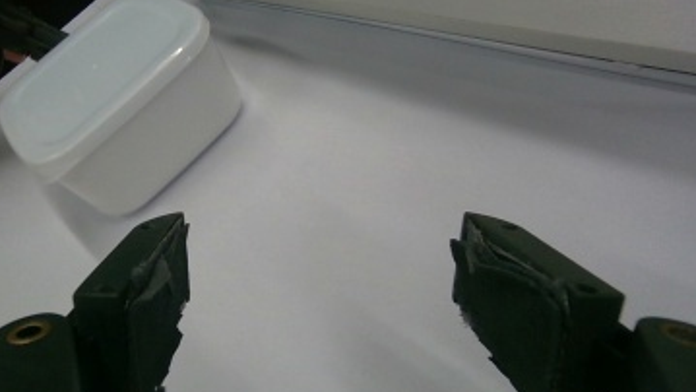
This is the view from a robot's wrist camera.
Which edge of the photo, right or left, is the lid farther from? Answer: right
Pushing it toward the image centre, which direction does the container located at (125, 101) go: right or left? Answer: right
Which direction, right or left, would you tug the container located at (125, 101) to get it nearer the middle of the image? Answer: right
